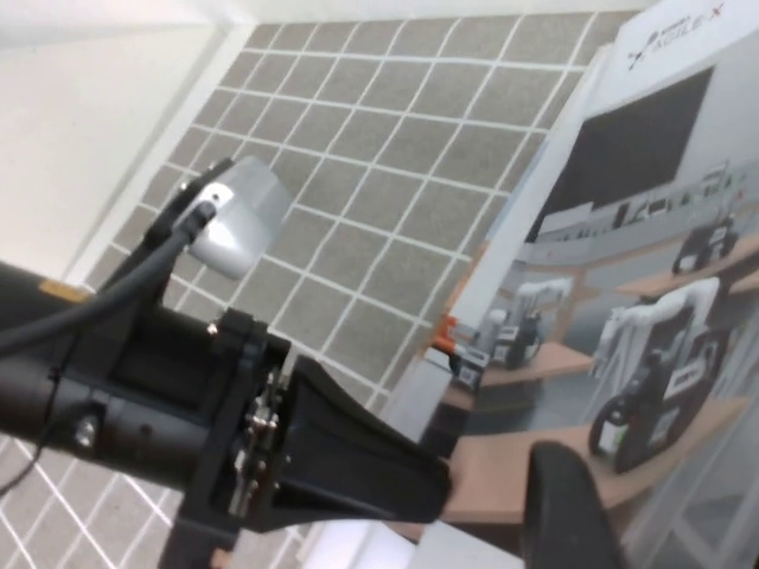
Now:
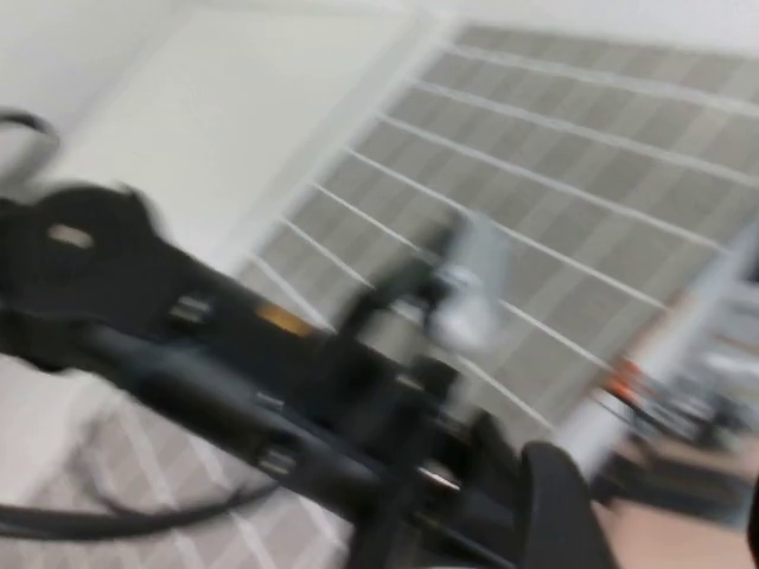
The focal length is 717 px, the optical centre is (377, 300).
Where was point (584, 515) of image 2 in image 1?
on the gripper
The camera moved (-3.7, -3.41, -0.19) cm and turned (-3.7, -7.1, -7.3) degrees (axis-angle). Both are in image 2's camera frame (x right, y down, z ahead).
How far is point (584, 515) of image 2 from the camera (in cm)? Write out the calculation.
Match in image 1: it moves with the camera, so can't triangulate
Depth by eye ~ 9.2 cm
